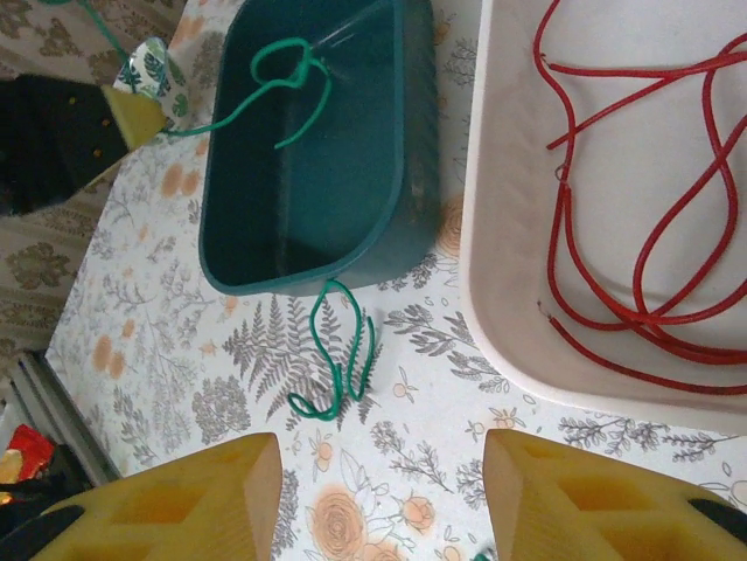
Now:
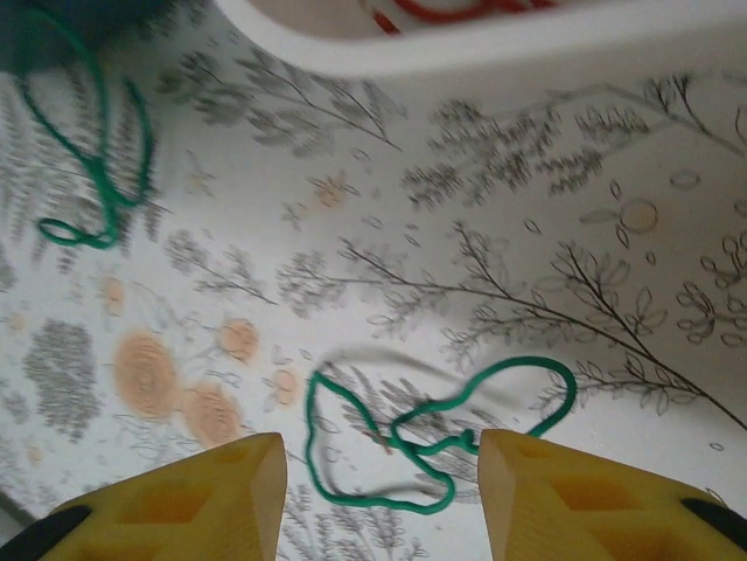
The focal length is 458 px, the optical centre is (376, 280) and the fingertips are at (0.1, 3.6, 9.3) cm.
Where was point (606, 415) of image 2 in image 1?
out of view
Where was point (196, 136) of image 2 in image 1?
[408, 358]
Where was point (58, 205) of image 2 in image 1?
[296, 381]
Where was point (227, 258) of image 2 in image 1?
[419, 450]
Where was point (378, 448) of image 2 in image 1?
out of view
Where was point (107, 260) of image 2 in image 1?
[325, 428]
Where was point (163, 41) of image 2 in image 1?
[394, 293]
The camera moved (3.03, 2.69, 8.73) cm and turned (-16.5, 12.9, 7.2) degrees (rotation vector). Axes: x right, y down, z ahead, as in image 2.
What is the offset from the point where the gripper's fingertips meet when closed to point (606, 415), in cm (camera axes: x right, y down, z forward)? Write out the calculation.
Same point in image 1: out of view, so can't triangulate
Estimated depth ≈ 13.0 cm
Right of the camera = (x − centre x) × depth ÷ focal length = (606 − 376) × 13.0 ÷ 458 = 6.5 cm
Down from the camera = (y − centre y) × depth ÷ focal length = (415 − 280) × 13.0 ÷ 458 = 3.8 cm
Offset = (right, down, depth) − fingertips = (6.5, 3.8, 13.0) − (0.1, 3.6, 9.3) = (6.4, 0.2, 3.7) cm
Between the fingers? no
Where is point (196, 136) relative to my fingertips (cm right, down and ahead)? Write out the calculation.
Same point in image 1: (408, 358)
Lens distortion: small
Corrected for the turn = (408, 358) rotated by (16.5, -12.9, -7.2) degrees = (305, 227)
Parallax in x = 305 − 196 = 109 px
Pixels from centre = 305 − 376 = -71 px
Depth = (focal length × move right − pixels from centre × move ahead) ÷ parallax = (458 × 3.03 − (-71) × 8.73) ÷ 109 = (1387.74 − (-619.83)) ÷ 109 = 2007.57 ÷ 109 = 18.4 cm
Right of the camera = (x − centre x) × depth ÷ focal length = (196 − 376) × 18.4 ÷ 458 = -7.2 cm
Down from the camera = (y − centre y) × depth ÷ focal length = (136 − 280) × 18.4 ÷ 458 = -5.8 cm
Offset = (right, down, depth) − fingertips = (-7.2, -5.8, 18.4) − (0.1, 3.6, 9.3) = (-7.3, -9.4, 9.1) cm
Between the fingers? no
